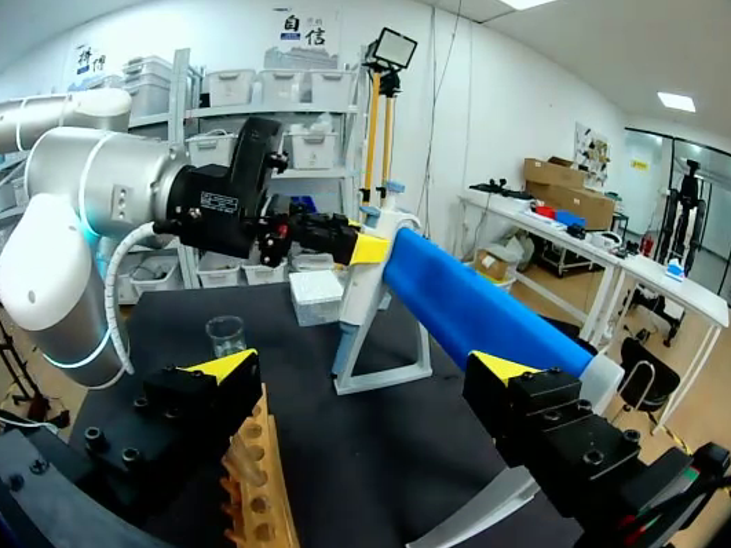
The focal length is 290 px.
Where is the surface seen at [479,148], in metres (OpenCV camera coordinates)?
(1.160, -1.254, 2.573)

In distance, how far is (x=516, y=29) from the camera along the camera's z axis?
1885 millimetres

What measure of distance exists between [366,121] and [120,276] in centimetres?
200.3

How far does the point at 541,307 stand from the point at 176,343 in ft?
8.158

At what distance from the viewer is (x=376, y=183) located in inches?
92.43

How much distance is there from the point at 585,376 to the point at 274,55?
2.497 metres

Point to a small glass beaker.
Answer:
(225, 335)

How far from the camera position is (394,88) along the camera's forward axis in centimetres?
165.8

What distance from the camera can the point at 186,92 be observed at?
1294 mm

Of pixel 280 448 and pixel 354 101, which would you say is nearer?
pixel 280 448

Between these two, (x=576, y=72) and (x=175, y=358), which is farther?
(x=576, y=72)

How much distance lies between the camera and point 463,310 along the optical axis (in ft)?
0.726

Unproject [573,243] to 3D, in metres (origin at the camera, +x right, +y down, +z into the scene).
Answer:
(1.236, -0.160, 1.400)

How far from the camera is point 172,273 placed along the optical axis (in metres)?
1.698

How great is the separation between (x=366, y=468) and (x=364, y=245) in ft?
0.933

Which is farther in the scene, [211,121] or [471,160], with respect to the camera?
[471,160]

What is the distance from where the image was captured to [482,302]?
204mm

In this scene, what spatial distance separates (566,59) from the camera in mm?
2175
